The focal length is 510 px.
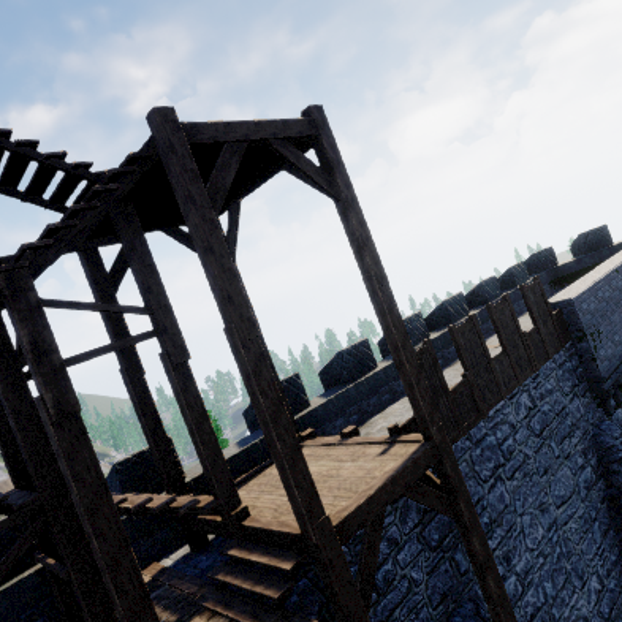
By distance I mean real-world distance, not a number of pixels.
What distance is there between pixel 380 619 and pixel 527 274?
1854cm

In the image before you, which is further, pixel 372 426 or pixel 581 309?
pixel 581 309

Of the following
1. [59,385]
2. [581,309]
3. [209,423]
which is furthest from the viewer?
[581,309]

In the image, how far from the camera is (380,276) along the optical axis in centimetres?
864

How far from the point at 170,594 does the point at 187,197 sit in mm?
6323

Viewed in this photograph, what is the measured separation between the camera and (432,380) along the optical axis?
10828mm

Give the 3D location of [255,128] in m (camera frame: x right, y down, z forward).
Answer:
(-0.85, -2.75, 7.62)

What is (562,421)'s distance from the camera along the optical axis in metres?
14.2

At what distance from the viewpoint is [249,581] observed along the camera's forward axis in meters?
7.02

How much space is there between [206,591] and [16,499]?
10.2 feet

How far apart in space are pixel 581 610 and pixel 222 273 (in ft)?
40.8

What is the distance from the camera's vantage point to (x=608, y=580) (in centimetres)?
1376

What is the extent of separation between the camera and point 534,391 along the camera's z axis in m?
13.5

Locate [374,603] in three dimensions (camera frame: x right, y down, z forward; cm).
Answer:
(103, 488, 850)

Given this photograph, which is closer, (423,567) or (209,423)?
(209,423)

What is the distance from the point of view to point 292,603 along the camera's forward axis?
23.6ft

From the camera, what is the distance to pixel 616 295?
1757cm

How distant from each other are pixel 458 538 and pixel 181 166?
28.7ft

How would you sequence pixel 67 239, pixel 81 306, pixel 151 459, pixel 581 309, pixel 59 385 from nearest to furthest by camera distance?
pixel 59 385, pixel 67 239, pixel 81 306, pixel 151 459, pixel 581 309

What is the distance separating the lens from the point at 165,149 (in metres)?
6.53

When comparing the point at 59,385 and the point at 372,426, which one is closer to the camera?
the point at 59,385

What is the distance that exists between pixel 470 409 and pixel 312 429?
11.8ft

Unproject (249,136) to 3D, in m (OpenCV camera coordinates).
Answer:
(-0.94, -2.59, 7.49)
